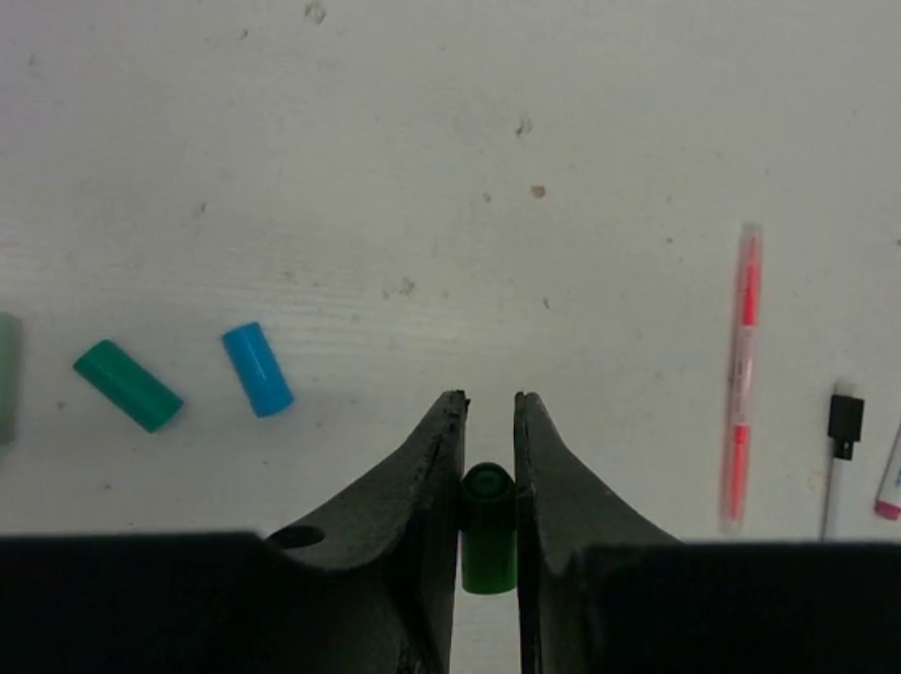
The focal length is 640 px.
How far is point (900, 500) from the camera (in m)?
0.352
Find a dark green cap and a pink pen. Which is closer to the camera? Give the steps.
Dark green cap: pixel (110, 371), depth ≈ 19.0 cm
Pink pen: pixel (749, 273), depth ≈ 32.1 cm
Compare the depths: 19.0 < 32.1
Answer: dark green cap
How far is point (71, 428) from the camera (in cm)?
19.0
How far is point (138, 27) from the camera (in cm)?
20.5
